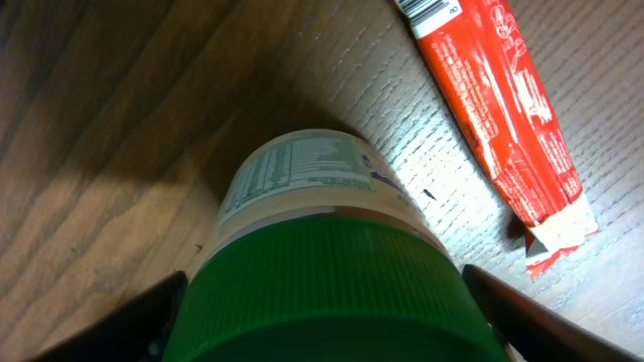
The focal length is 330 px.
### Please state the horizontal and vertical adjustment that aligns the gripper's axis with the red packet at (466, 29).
It's 4.4 cm right and 7.2 cm up in the gripper's frame.

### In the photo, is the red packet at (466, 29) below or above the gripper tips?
The red packet at (466, 29) appears above the gripper tips in the photo.

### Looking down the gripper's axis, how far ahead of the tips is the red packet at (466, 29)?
Roughly 3.5 cm.

